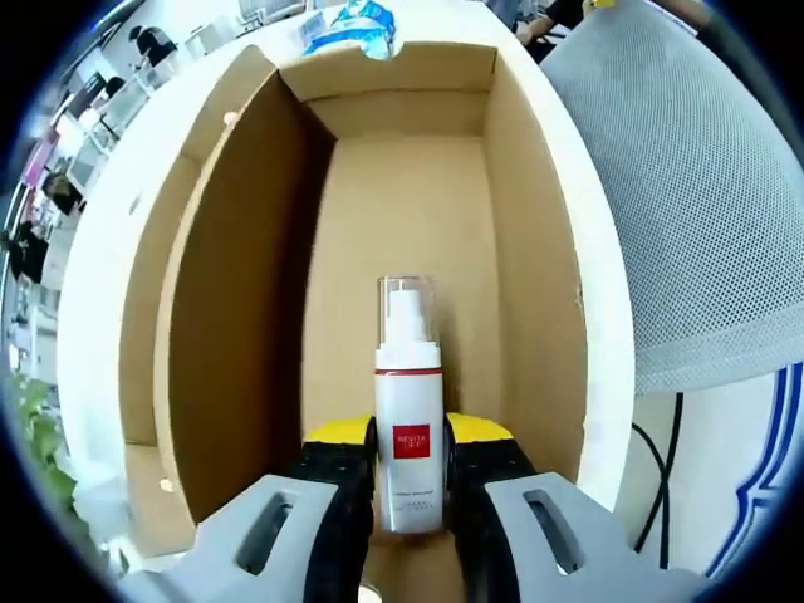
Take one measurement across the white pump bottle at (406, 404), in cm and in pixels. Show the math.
Physical span ≈ 2.7 cm
Endpoints: (375, 405), (441, 403)
Apparent span = √((441 - 375)² + (405 - 403)²) = 66 px
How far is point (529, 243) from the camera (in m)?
0.11
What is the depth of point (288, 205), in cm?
16.1
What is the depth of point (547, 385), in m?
0.09
